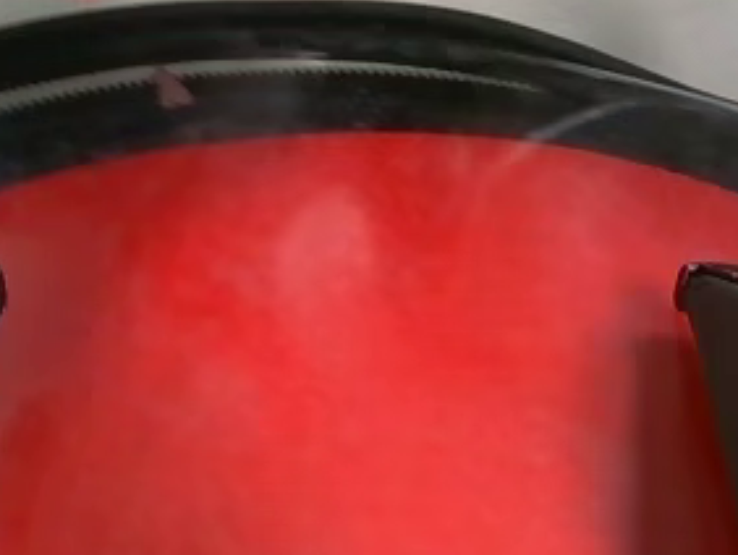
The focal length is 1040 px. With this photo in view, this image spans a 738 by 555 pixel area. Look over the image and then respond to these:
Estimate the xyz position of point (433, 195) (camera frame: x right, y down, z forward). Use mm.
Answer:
(7, -10, 127)

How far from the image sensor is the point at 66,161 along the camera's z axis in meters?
0.134

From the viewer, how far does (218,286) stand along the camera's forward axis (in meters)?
0.120

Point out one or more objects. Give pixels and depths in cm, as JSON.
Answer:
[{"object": "red fabric", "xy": [341, 286], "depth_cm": 12.0}]

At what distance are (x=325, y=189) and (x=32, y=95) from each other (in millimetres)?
44

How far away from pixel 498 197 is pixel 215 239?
0.034 meters

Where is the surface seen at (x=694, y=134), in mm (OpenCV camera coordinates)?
(38, -17, 128)

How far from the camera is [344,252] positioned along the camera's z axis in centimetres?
12.3

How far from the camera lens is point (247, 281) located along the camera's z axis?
0.396 feet

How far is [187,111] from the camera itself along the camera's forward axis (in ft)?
0.445

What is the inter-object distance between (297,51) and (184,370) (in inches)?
1.91

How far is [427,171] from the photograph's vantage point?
12.9 centimetres

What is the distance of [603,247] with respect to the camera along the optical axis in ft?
0.397

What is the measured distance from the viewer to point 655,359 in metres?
0.112
